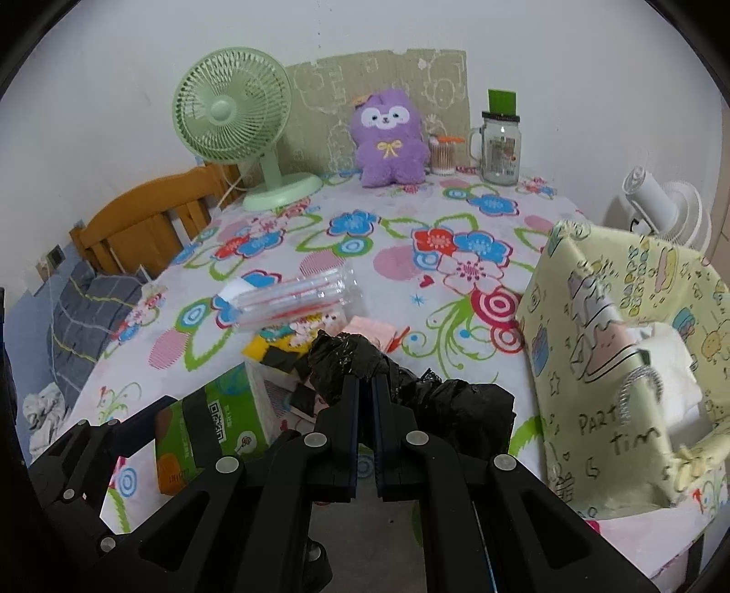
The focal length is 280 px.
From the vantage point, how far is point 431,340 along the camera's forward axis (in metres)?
0.216

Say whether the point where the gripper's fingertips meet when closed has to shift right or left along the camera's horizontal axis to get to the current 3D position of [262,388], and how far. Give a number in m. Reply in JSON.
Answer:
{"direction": "left", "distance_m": 0.055}

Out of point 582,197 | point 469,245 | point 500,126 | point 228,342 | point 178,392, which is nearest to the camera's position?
point 178,392

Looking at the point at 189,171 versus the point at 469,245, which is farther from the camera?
the point at 189,171

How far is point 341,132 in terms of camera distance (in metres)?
0.539

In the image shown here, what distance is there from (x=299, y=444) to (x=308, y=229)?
36.0 cm

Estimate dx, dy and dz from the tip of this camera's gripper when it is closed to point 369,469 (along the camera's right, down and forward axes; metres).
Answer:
(0.003, 0.058, 0.022)

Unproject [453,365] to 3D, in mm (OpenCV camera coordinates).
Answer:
(66, 38, 196)

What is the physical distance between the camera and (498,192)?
42.5 cm

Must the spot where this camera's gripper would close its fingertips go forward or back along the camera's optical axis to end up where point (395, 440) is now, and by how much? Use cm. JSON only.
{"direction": "back", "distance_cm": 5.1}

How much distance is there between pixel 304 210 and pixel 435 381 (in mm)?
408

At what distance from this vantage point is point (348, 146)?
0.561 metres

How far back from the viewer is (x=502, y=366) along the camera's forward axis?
18.8 cm

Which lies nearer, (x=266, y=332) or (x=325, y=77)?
(x=266, y=332)

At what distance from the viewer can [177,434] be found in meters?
0.113

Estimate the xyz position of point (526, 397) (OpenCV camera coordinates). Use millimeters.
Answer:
(114, 59, 166)

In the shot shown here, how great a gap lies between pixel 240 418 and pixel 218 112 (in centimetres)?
44.4

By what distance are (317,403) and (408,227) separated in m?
0.259

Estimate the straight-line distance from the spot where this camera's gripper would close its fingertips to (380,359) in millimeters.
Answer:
16

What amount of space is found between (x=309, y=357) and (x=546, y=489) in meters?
0.119

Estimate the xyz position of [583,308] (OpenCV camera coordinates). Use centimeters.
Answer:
(10.6, -0.2, 10.4)

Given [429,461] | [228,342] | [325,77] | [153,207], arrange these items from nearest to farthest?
1. [429,461]
2. [228,342]
3. [325,77]
4. [153,207]

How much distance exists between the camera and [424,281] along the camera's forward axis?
0.882ft

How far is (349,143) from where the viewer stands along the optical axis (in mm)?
557

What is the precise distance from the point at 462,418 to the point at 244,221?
0.495 m

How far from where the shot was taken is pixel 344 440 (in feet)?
0.258
